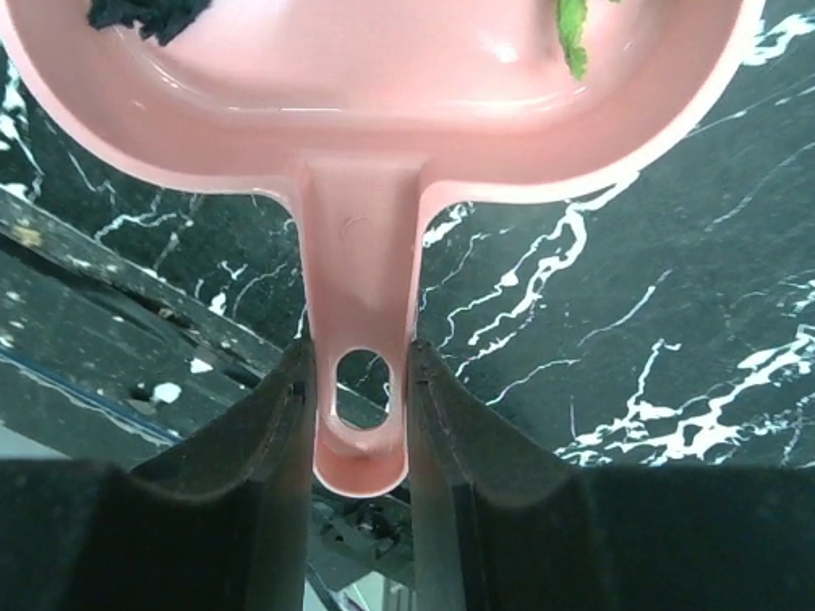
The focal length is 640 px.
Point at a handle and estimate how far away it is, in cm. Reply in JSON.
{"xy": [360, 224], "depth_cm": 13.9}
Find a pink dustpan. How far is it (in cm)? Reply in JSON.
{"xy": [378, 80], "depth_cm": 14.6}
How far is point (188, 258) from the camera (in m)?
0.289
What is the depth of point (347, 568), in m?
0.418
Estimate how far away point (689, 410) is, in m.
0.317
